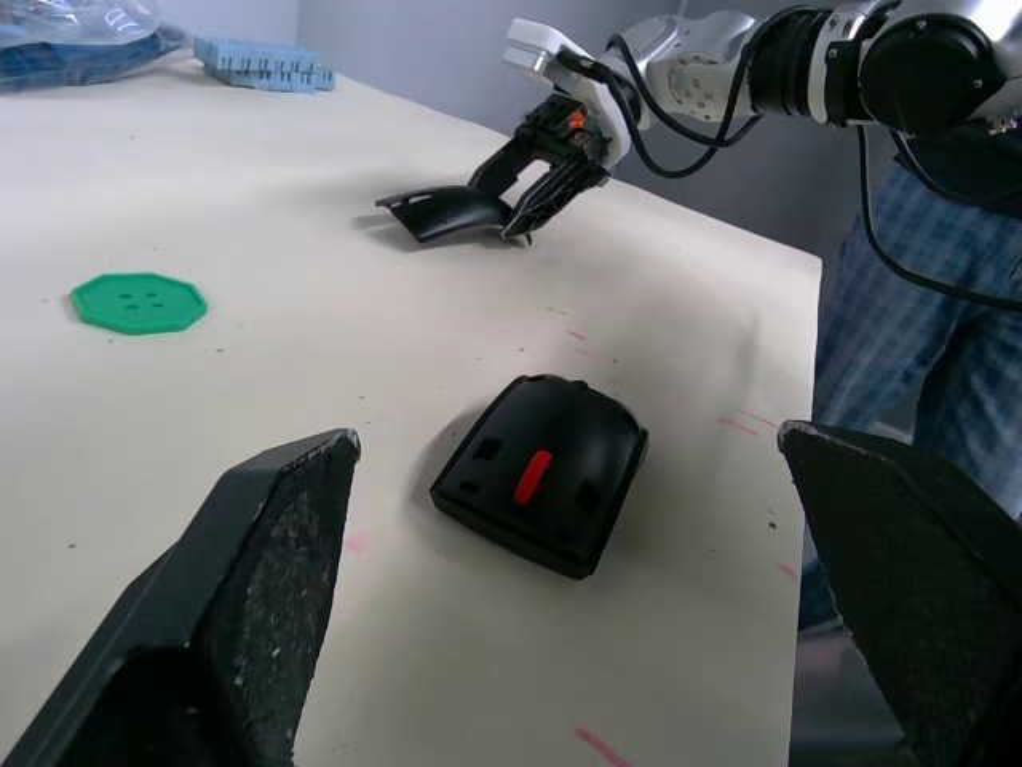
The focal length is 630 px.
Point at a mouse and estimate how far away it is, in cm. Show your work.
Pixel: (540, 475)
Endpoints: (471, 428), (623, 504)
Span in pixels = sqrt((623 - 471)**2 + (504 - 428)**2) = 170 px
Physical span ~ 5.8 cm
Distance = focal length * physical span / span in pixels = 630 * 5.8 / 170 = 21.5 cm
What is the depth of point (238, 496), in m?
0.070
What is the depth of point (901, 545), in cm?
7.3
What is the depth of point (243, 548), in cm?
6.2
